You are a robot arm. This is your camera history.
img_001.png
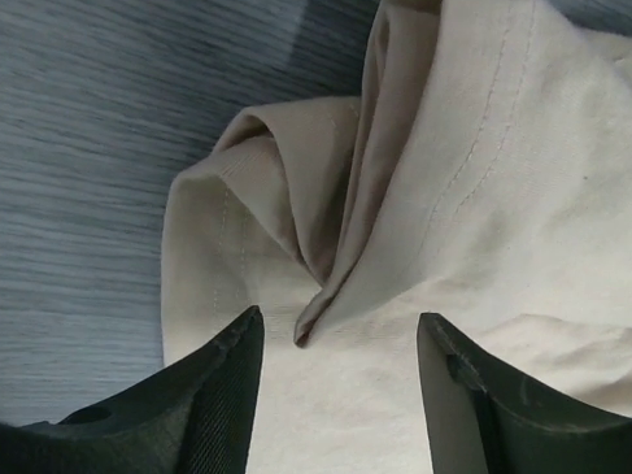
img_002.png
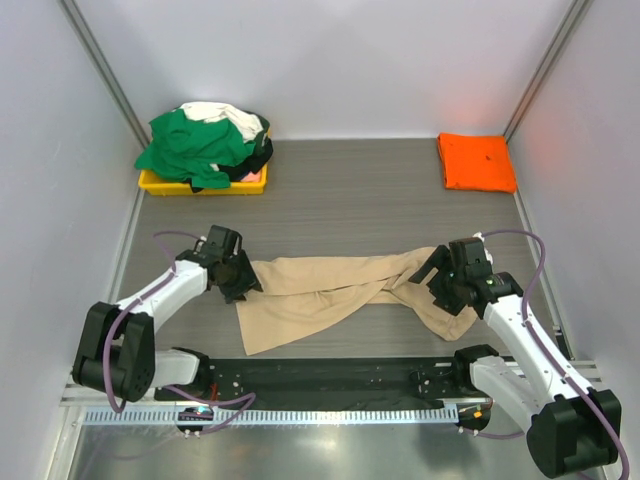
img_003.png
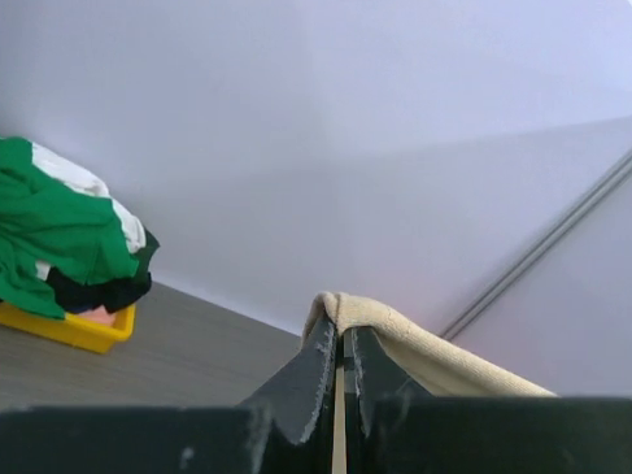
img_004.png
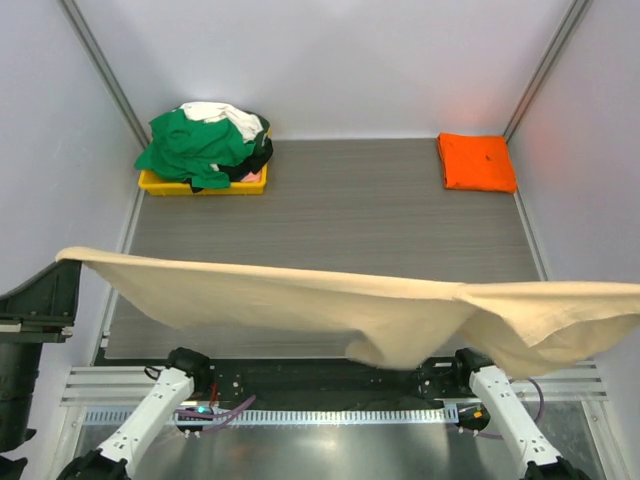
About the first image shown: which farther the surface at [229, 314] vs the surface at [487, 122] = The surface at [229, 314]
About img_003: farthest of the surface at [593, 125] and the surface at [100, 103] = The surface at [593, 125]
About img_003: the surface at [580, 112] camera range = 99 centimeters
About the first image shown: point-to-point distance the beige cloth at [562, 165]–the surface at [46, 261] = 13 centimeters
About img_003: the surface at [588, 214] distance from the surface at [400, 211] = 46 centimeters
